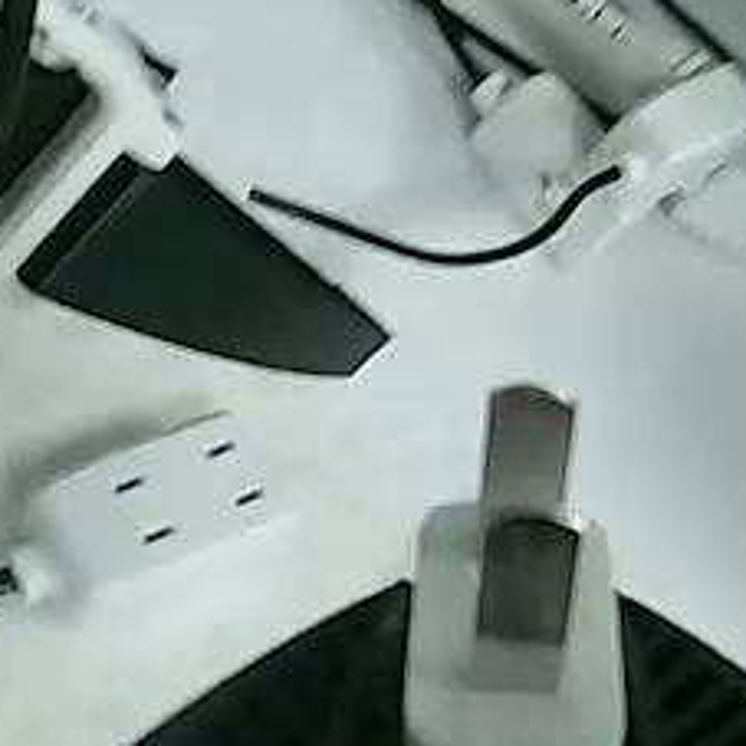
The white outlet socket at (152,494): how wide (mm)? A rough figure will do. approx. 25 mm
Figure out the length of the white outlet socket at (152,494). Use mm. A rough figure will do. approx. 57 mm
Which is further off, the white outlet socket at (152,494) or the white two-prong plug at (514,616)? the white outlet socket
